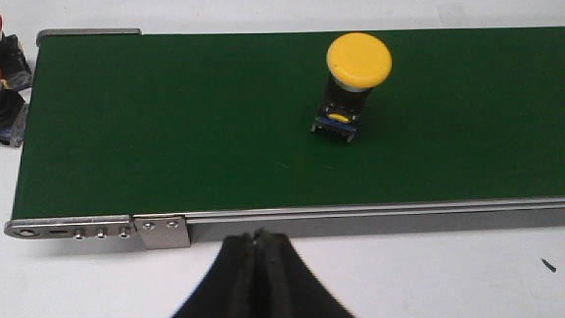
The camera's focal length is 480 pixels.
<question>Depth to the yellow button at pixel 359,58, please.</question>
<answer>About 28.4 centimeters.</answer>
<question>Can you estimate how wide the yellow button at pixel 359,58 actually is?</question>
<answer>roughly 3.7 centimeters</answer>
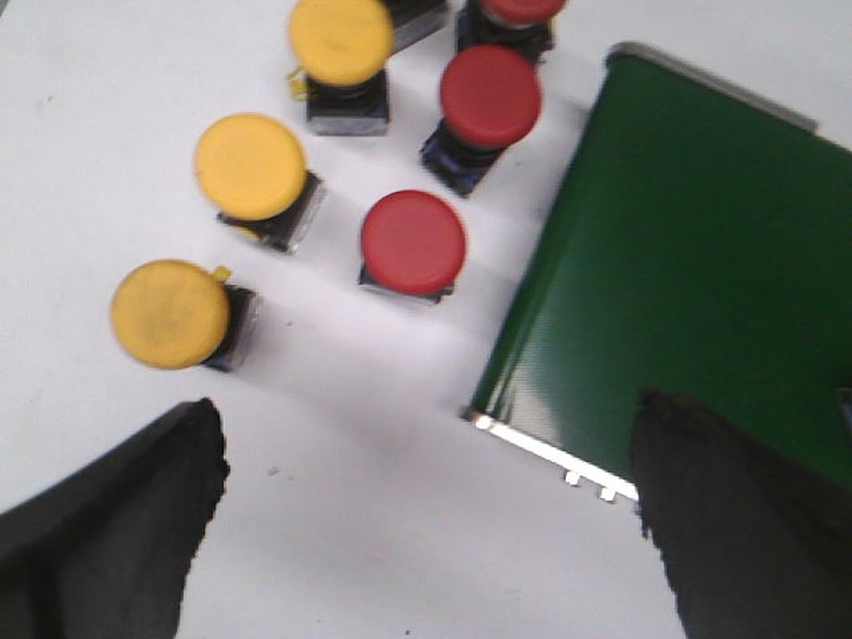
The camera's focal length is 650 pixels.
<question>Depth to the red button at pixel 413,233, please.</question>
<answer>About 22.8 centimeters.</answer>
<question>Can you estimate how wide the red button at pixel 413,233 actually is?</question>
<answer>roughly 3.6 centimeters</answer>
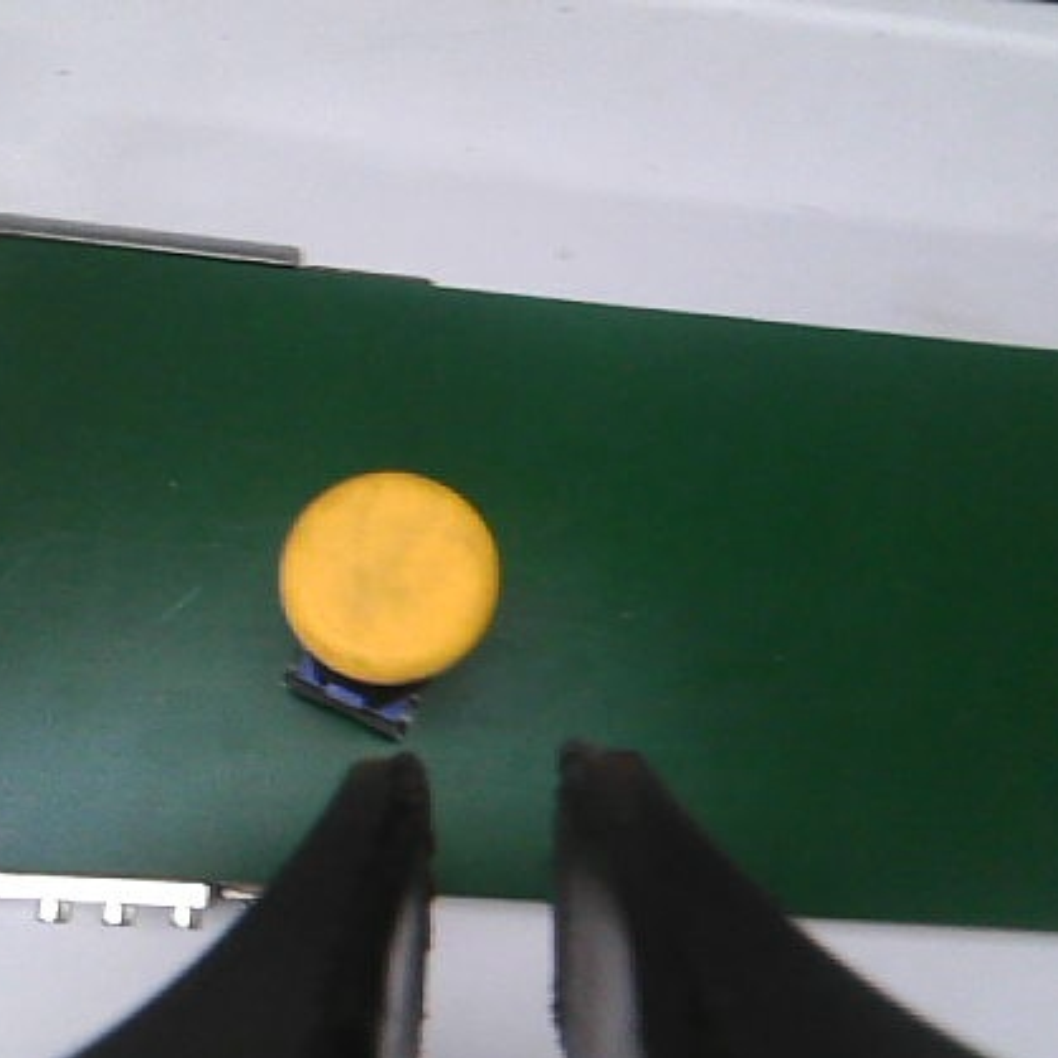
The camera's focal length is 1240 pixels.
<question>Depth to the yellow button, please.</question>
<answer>About 23.6 centimeters.</answer>
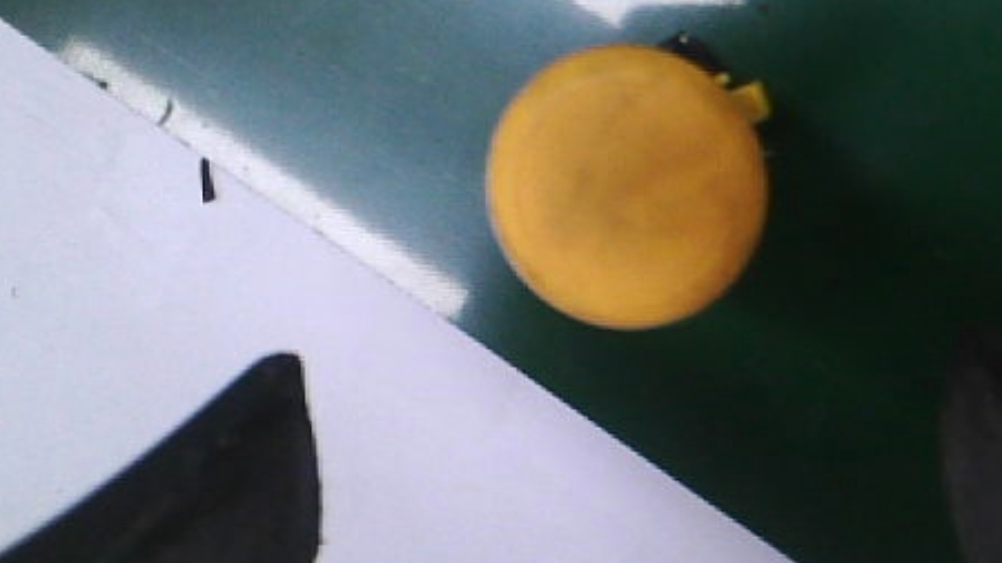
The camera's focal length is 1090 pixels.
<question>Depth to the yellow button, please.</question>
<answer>About 14.7 centimeters.</answer>
